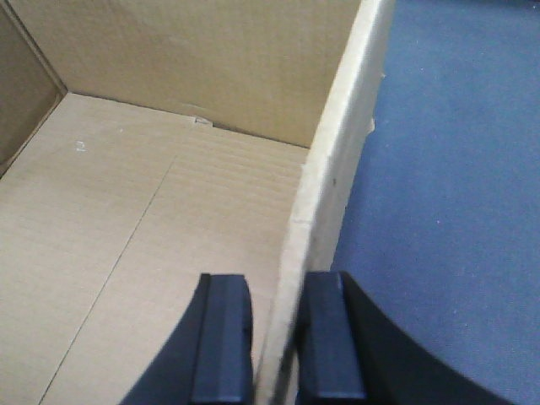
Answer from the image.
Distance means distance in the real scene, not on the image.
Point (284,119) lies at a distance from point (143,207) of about 13.4 cm.
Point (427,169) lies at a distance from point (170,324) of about 39.3 cm.
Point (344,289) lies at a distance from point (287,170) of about 25.6 cm.
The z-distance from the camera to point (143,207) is 33.2 cm.
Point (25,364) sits 27.7 cm from the camera.
